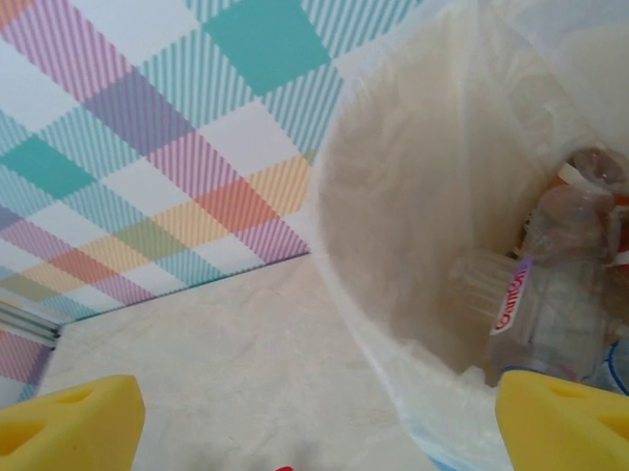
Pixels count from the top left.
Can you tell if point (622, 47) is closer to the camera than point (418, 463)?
Yes
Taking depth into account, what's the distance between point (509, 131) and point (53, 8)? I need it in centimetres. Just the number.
40.3
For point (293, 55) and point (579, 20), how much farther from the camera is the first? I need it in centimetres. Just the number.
13.5
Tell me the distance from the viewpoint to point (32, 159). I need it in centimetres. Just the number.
50.7
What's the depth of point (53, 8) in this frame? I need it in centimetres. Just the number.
35.9
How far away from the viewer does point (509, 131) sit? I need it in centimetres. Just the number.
31.7
